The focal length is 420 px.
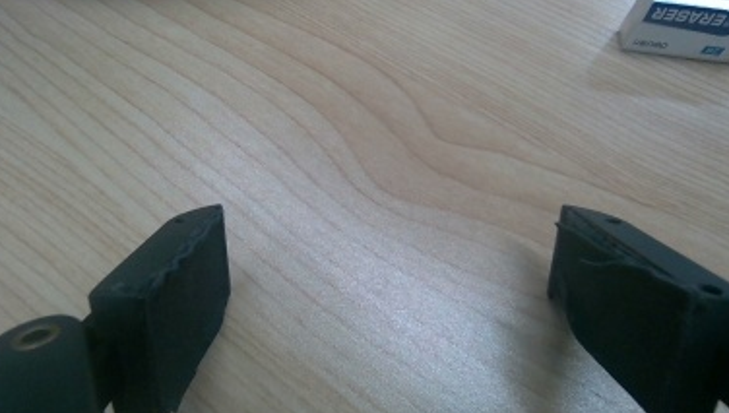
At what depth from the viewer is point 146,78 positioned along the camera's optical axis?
13.5 centimetres

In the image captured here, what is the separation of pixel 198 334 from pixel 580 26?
15.7 centimetres

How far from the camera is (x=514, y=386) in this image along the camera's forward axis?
0.093 metres

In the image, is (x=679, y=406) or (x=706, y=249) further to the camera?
(x=706, y=249)

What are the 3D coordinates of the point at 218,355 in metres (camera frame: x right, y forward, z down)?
(-0.033, 0.094, 0.034)

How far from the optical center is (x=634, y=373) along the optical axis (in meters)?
0.070

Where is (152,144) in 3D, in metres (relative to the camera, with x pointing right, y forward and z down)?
(-0.063, 0.122, -0.018)

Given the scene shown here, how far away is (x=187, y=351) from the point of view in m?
0.069

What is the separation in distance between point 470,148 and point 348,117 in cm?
3.8

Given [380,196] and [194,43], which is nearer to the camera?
[380,196]

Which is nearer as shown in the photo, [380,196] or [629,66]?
[380,196]

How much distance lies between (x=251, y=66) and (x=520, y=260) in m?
0.102

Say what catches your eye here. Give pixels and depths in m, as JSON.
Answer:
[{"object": "eraser", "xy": [698, 22], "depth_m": 0.132}]

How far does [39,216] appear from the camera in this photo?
0.110 meters

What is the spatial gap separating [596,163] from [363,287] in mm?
76

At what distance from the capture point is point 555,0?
15.7 centimetres

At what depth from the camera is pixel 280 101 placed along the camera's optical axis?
0.131 meters

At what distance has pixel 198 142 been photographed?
123mm
